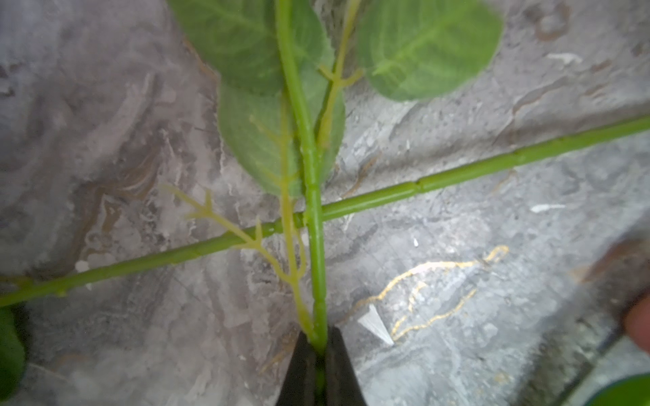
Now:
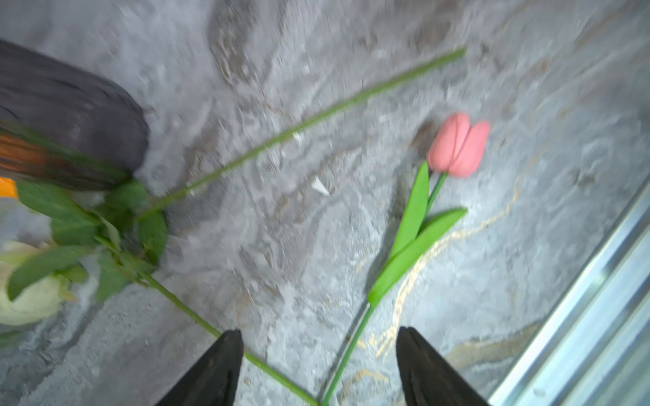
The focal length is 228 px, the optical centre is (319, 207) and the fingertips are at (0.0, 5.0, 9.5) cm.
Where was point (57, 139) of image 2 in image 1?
out of view
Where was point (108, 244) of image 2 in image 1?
out of view
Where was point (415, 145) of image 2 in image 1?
[598, 276]
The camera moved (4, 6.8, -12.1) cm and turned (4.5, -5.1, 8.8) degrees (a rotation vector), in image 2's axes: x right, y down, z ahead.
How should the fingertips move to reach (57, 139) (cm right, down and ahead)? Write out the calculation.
In image 1: out of view, so can't triangulate
Depth ≈ 16.3 cm
Right of the camera ≈ -18.8 cm
Down from the camera ≈ -4.6 cm
Offset = (right, down, depth) − fingertips = (-18.8, -4.6, 16.3) − (0.0, 5.0, 9.5) = (-18.8, -9.6, 6.8) cm
Would the fingertips close on that exact spot? no
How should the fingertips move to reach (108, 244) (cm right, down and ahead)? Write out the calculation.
In image 1: out of view, so can't triangulate
Depth ≈ 21.9 cm
Right of the camera ≈ -20.3 cm
Down from the camera ≈ 3.4 cm
Offset = (right, down, depth) − fingertips = (-20.3, 3.4, 21.9) − (0.0, 5.0, 9.5) = (-20.3, -1.6, 12.4) cm
Would the fingertips close on that exact spot? no
